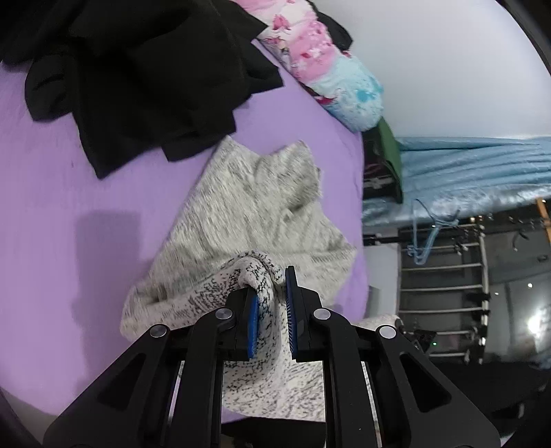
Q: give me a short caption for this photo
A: gripper over clothes on a purple surface
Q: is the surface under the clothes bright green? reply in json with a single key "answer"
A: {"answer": "no"}
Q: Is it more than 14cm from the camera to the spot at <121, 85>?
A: Yes.
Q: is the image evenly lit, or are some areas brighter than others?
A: it's uneven, with a bright glare at the right edge and darker areas elsewhere.
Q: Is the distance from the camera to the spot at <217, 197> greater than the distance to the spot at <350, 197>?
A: No.
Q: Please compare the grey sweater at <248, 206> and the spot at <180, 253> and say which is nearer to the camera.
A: The spot at <180, 253>.
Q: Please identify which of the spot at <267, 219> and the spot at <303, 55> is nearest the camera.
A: The spot at <267, 219>.
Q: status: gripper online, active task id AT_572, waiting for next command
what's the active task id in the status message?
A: the active task id is AT_572.
